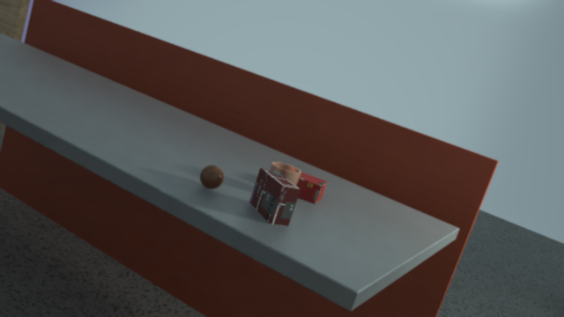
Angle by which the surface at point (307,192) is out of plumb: 0°
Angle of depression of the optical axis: 11°
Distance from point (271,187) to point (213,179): 4.5 inches
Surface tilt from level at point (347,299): 90°
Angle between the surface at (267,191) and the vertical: 0°
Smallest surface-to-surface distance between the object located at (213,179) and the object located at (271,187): 2.3 inches
